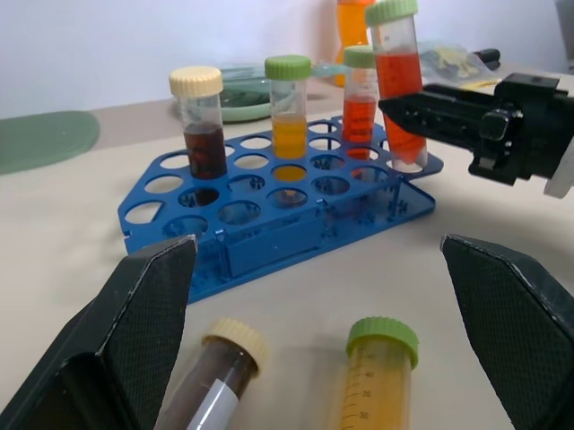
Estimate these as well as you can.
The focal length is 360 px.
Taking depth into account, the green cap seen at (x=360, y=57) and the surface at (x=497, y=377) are 0.25 m apart.
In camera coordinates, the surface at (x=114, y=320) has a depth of 0.06 m.
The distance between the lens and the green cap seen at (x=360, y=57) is 0.27 m.
